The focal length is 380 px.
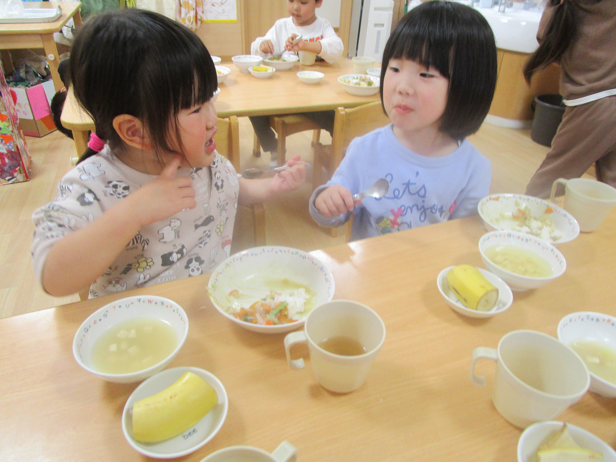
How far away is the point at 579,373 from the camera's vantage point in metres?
0.52

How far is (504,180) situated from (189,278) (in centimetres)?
282

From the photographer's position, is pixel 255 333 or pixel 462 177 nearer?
pixel 255 333

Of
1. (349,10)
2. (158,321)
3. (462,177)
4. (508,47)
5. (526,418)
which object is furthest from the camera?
(349,10)

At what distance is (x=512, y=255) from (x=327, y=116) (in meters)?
1.87

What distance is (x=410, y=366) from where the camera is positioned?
62cm

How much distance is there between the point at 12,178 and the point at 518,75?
4.19 meters

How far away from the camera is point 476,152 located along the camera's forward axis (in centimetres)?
118

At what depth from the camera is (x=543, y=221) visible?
3.30 feet

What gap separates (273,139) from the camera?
3045 millimetres

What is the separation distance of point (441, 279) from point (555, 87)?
149 inches

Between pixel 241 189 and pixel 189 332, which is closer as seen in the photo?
pixel 189 332

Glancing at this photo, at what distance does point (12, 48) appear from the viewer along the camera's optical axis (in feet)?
9.16

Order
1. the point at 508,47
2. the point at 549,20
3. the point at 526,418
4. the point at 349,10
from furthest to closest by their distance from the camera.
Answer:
the point at 349,10, the point at 508,47, the point at 549,20, the point at 526,418

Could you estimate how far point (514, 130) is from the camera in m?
3.76

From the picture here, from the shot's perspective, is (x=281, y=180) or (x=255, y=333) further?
(x=281, y=180)

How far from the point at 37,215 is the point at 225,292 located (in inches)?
15.6

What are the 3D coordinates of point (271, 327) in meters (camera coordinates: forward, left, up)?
(0.63, 0.06, -0.16)

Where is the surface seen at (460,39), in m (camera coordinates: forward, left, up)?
(0.92, -0.37, 0.46)

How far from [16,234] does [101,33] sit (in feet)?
6.67

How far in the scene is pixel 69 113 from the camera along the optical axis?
154 centimetres

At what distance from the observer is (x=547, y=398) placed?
1.57 ft

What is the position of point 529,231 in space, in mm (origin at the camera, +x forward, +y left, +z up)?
(962, -554, -1)
